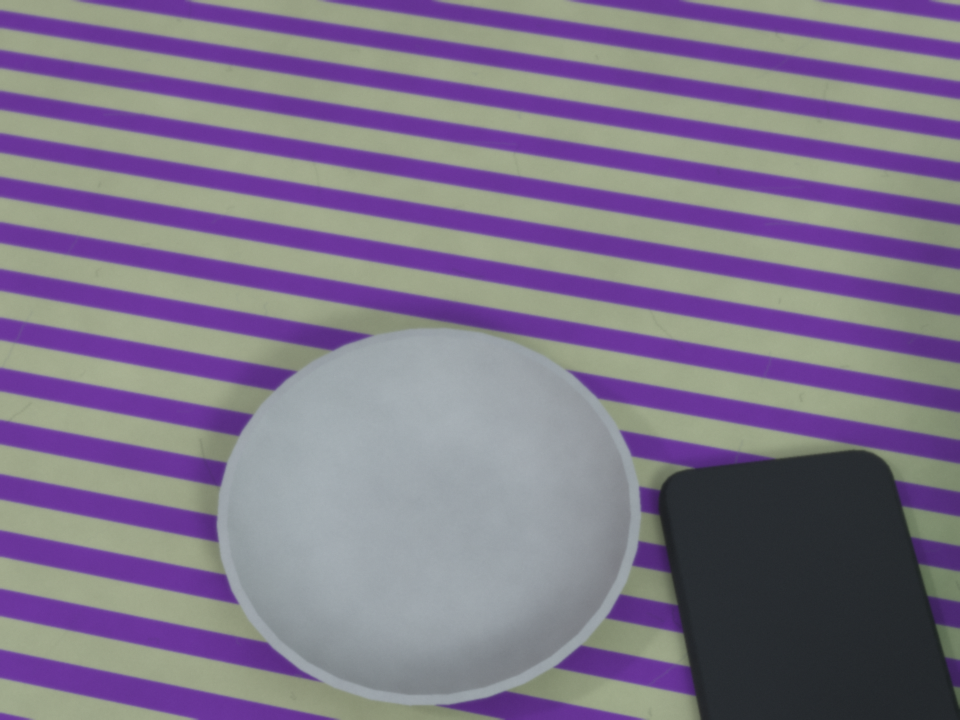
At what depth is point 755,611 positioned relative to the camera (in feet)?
1.744

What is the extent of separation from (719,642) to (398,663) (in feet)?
0.311

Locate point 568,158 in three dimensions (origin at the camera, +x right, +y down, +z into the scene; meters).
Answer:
(0.032, -0.072, 0.635)

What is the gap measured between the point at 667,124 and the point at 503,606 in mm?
200

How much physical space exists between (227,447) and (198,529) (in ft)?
0.099

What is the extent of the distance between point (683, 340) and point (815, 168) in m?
0.088

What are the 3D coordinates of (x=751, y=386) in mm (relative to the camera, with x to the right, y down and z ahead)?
(89, 9, 583)

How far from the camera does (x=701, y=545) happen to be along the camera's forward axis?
54.4 cm

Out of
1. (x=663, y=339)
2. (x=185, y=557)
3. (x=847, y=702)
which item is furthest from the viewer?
(x=663, y=339)

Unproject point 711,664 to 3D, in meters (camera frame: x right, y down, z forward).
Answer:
(0.068, 0.089, 0.523)

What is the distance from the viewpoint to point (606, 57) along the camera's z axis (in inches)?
26.00

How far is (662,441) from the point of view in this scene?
57.3cm

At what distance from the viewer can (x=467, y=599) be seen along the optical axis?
540mm

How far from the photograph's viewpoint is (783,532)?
1.790ft

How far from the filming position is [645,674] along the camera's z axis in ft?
1.740

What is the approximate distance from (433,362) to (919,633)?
17.1 centimetres

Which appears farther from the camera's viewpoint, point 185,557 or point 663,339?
point 663,339

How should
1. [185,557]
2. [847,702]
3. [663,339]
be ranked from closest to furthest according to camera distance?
[847,702] → [185,557] → [663,339]

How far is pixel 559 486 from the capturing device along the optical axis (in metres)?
0.556

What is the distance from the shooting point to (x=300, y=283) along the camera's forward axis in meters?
0.608

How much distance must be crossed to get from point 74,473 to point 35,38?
0.190 m

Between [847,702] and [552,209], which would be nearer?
[847,702]
